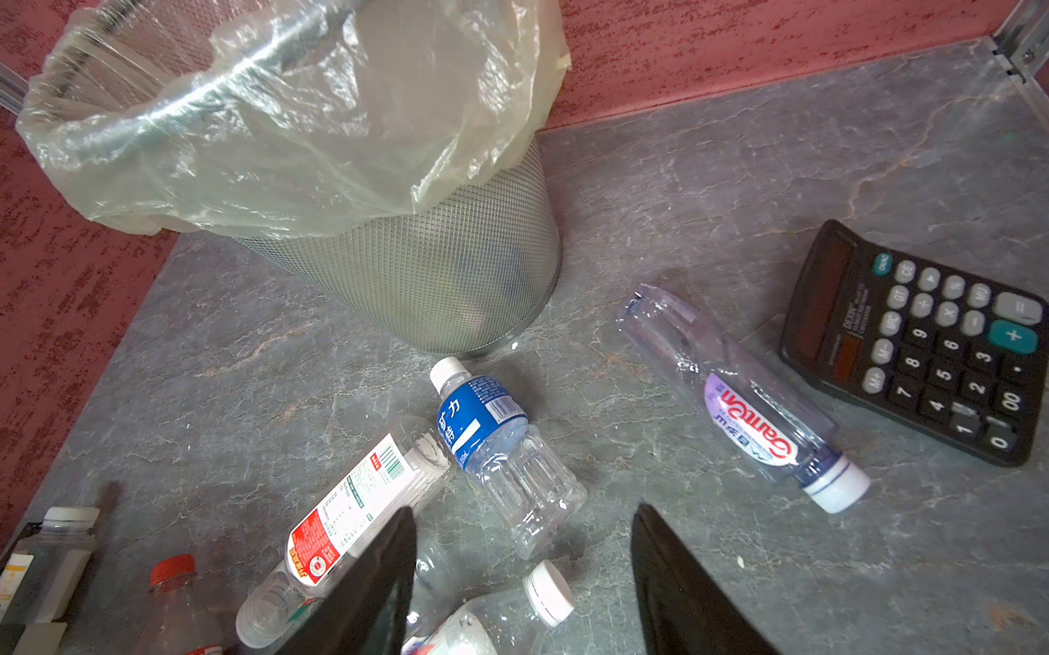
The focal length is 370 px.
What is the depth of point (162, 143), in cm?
13.6
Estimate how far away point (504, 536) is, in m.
0.30
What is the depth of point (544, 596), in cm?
23.6
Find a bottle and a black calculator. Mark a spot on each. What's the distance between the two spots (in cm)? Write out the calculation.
Bottle: pixel (759, 410), depth ≈ 23.7 cm
Black calculator: pixel (919, 339), depth ≈ 25.1 cm
Difference in the image plane ≈ 12.6 cm
Depth difference = 25.1 - 23.7 = 1.4 cm
Straight-line distance = √(difference in the image plane² + depth difference²) = √(12.6² + 1.4²) = 12.7 cm
